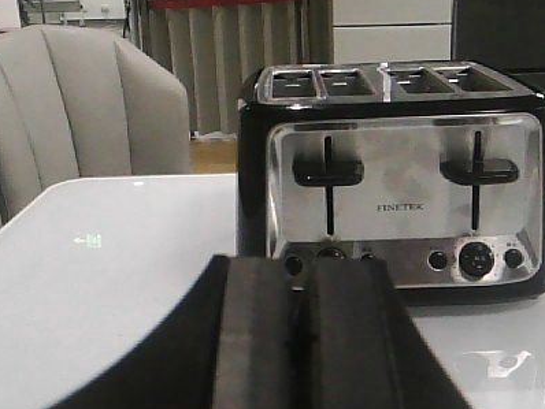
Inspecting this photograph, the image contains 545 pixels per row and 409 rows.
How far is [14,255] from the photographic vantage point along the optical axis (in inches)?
27.85

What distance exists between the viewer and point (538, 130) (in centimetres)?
50.6

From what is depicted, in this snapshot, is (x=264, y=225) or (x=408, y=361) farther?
(x=264, y=225)

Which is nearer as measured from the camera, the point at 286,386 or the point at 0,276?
the point at 286,386

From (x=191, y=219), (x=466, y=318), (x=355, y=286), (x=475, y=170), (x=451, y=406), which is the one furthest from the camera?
(x=191, y=219)

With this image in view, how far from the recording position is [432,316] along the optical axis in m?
0.55

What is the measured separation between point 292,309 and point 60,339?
1.567 feet

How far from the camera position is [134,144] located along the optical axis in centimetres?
167.5

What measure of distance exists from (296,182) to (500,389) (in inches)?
7.97

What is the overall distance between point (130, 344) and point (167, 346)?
0.46 metres

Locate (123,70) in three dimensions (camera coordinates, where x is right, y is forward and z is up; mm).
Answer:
(-366, 1653, 331)

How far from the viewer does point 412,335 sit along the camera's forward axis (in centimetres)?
9.6

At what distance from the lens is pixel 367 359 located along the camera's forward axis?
0.293ft

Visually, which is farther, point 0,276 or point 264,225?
point 0,276

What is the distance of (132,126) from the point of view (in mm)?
1668

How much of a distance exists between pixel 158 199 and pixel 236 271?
75.7cm

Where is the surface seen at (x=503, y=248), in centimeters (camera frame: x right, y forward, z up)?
(18.3, 53.1, -3.5)

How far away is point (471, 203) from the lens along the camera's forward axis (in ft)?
1.71

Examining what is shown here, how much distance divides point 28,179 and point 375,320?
1.43 metres

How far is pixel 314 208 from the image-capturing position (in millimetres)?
526

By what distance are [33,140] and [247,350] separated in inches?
58.26

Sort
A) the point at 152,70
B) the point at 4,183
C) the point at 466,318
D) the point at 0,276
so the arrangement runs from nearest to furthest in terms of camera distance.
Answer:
the point at 466,318, the point at 0,276, the point at 4,183, the point at 152,70

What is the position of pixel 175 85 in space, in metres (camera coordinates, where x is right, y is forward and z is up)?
(-0.240, 1.664, 0.297)
